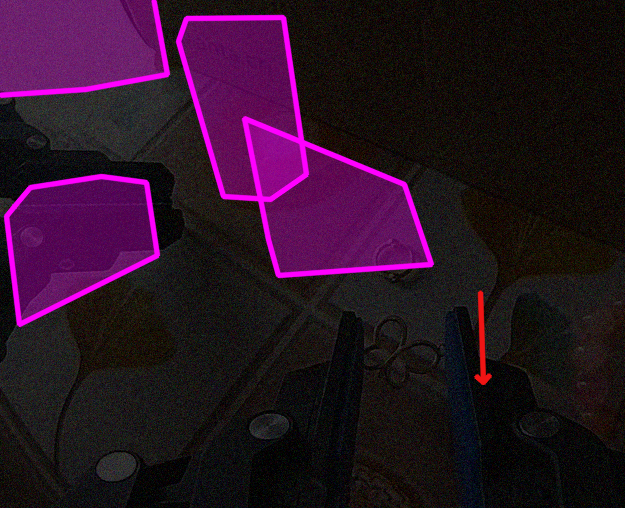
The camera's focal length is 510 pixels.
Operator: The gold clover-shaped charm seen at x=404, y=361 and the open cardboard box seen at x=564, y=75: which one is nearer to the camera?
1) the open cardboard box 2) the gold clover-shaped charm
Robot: 1) the open cardboard box
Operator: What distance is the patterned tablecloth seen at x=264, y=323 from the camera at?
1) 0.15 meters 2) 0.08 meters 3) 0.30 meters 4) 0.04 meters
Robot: 1) 0.15 meters
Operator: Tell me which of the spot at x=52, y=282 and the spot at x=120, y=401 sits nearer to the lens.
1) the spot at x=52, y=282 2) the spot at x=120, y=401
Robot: 2) the spot at x=120, y=401
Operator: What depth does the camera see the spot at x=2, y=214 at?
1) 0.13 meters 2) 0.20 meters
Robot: 2) 0.20 meters
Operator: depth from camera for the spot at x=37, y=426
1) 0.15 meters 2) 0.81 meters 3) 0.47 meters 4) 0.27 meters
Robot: 1) 0.15 meters
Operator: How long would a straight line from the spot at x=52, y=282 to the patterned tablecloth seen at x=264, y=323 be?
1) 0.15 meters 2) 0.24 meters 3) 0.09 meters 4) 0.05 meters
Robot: 3) 0.09 meters
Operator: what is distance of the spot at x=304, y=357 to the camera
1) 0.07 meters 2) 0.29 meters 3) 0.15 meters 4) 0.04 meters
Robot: 3) 0.15 meters
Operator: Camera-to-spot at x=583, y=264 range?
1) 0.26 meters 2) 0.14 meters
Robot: 2) 0.14 meters
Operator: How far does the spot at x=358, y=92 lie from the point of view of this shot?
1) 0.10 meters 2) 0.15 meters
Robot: 2) 0.15 meters
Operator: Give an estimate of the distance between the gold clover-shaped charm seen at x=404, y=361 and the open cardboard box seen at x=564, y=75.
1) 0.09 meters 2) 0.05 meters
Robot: 1) 0.09 meters
